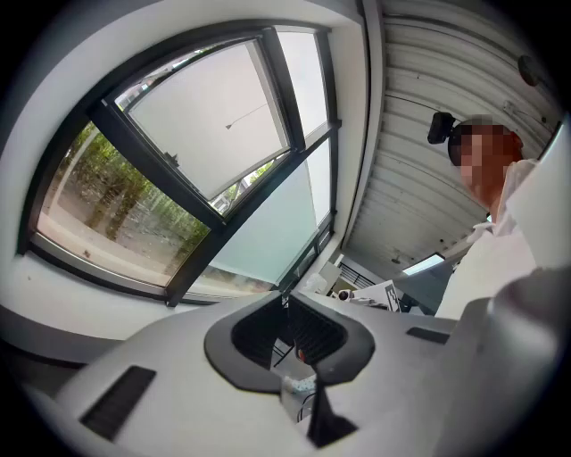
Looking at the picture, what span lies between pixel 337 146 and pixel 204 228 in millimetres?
1670

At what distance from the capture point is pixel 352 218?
255.9cm

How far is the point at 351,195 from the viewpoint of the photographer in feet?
6.428

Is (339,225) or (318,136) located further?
(339,225)

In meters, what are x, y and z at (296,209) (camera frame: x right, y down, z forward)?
(0.154, -0.211, 1.570)

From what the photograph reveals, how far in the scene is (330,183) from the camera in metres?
1.936

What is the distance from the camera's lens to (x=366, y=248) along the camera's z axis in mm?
3460

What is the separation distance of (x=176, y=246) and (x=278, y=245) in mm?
1135

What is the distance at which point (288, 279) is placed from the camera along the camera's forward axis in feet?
7.814

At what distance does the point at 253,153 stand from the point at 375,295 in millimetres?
1051

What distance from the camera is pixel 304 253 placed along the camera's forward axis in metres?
2.375

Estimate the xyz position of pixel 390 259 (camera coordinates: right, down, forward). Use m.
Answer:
(2.808, 0.848, 2.955)

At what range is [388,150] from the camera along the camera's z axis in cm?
129.4

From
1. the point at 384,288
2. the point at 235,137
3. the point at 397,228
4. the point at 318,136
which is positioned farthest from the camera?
the point at 397,228

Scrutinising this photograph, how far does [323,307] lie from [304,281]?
126.17 inches

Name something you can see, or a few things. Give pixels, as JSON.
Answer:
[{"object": "cord", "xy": [229, 126]}]

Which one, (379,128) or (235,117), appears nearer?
(235,117)

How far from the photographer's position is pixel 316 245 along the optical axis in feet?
8.728
